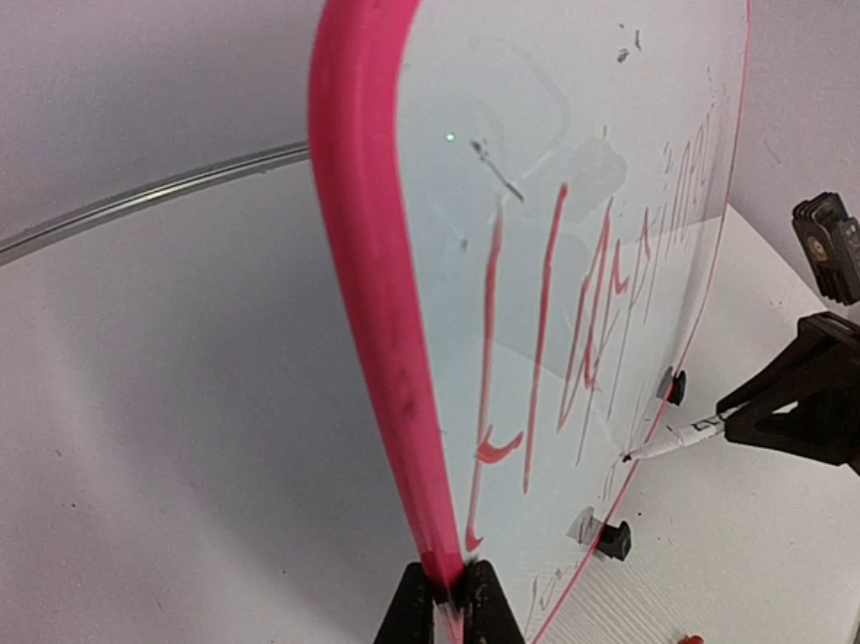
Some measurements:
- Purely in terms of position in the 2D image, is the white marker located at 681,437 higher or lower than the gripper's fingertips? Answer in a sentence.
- The white marker located at 681,437 is higher in the 2D image.
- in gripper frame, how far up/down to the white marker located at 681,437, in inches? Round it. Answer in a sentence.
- For the arm to point straight at the white marker located at 681,437, its up/down shift in the gripper's frame is 3 inches down.
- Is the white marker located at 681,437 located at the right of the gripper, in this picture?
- Yes
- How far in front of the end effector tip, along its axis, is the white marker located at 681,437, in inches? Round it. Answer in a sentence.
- The approach-axis offset between the TCP and the white marker located at 681,437 is 5 inches.
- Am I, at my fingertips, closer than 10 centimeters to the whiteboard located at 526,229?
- Yes
